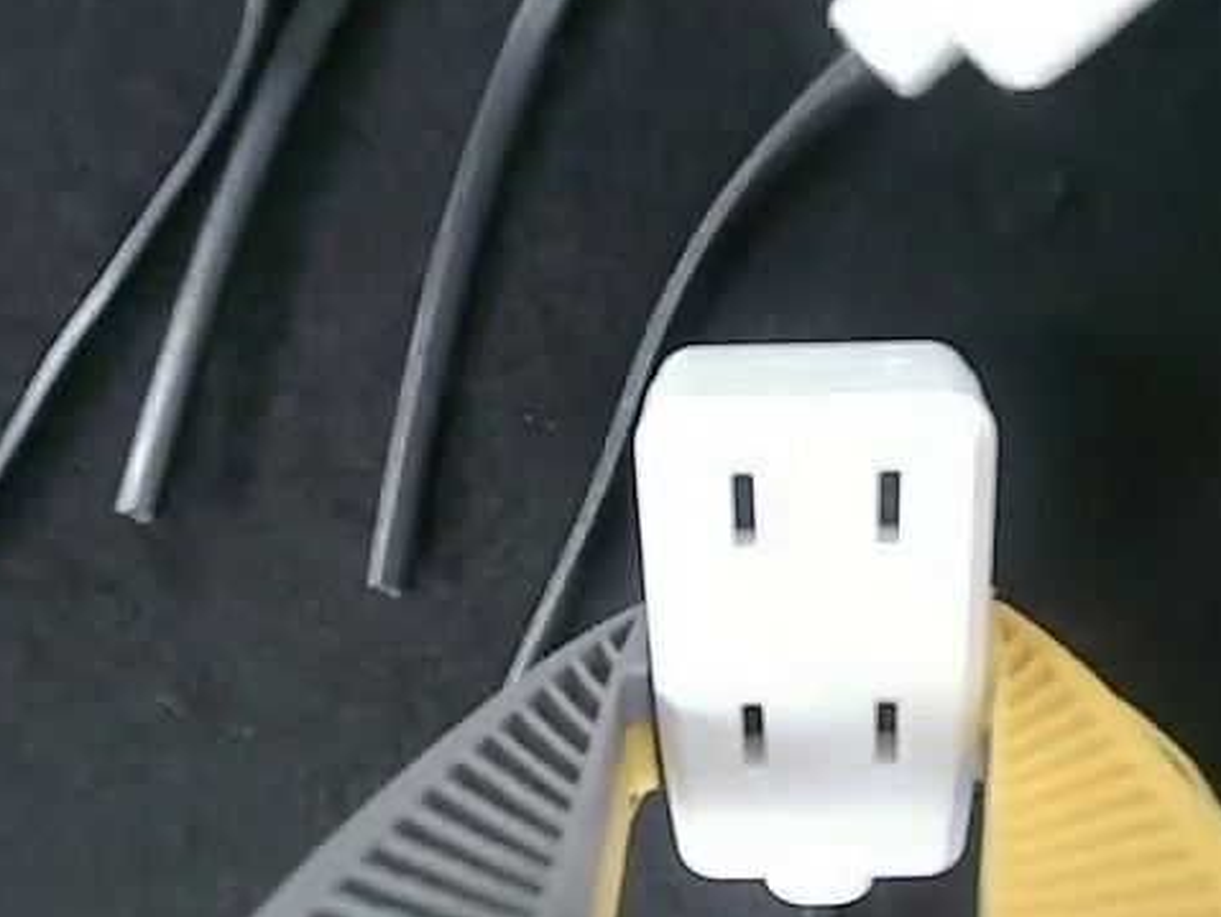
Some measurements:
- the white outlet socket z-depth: 108mm
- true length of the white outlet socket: 57mm
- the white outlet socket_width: 32mm
